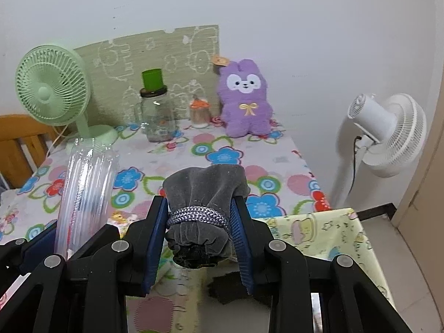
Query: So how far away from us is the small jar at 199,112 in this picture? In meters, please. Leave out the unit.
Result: 0.621
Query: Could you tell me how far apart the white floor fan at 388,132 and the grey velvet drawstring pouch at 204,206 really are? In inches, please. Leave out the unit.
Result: 27.8
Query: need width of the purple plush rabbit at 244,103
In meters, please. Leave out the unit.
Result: 0.120
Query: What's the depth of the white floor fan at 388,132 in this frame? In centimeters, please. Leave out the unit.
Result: 51.0
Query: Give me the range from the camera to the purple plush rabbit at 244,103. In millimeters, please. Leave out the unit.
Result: 558
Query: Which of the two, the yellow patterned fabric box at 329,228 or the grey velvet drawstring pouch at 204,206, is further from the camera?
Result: yellow patterned fabric box
